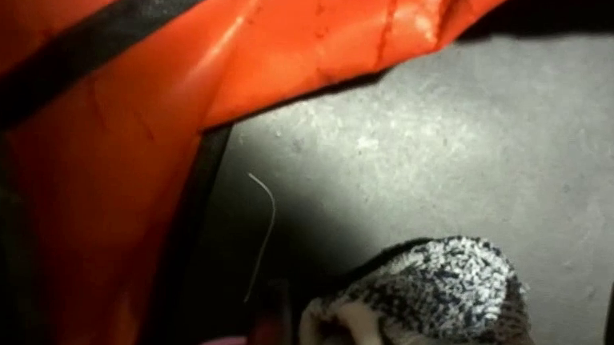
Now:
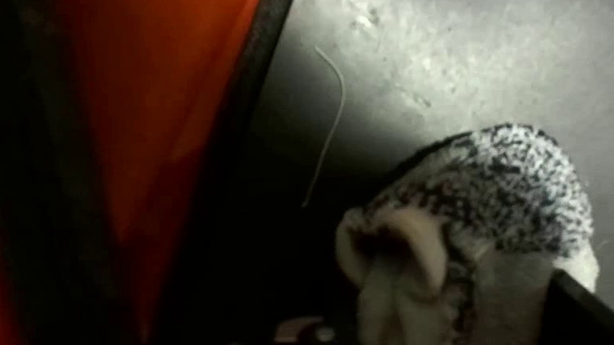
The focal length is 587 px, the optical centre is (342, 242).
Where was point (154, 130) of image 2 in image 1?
[112, 259]
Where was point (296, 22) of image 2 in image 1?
[232, 155]
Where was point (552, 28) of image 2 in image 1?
[445, 148]
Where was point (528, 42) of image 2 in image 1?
[426, 160]
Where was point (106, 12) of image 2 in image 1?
[71, 174]
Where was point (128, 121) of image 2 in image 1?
[90, 255]
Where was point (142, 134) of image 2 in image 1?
[102, 264]
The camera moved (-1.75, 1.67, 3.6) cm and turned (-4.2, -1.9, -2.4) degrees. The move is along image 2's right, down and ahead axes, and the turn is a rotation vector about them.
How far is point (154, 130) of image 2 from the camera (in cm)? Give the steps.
In image 1: (112, 259)
Lens distortion: small
With the camera's turn undone = (112, 259) rotated by (4.2, 1.9, 2.4) degrees = (134, 207)
Shift in y = 207 - 130 = 77 px
Pixels from centre = 207 - 242 = -35 px
Depth = (focal length · move down - pixels from centre · move ahead) / shift = (587 · 1.67 - (-35) · 3.6) / 77 = (980.29 - (-126)) / 77 = 1106.29 / 77 = 14.4 cm
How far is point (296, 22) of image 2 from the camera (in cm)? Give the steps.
In image 1: (232, 155)
Lens distortion: small
With the camera's turn undone = (232, 155) rotated by (4.2, 1.9, 2.4) degrees = (255, 107)
Shift in y = 107 - 22 = 85 px
Pixels from centre = 107 - 242 = -135 px
Depth = (focal length · move down - pixels from centre · move ahead) / shift = (587 · 1.67 - (-135) · 3.6) / 85 = (980.29 - (-486)) / 85 = 1466.29 / 85 = 17.3 cm
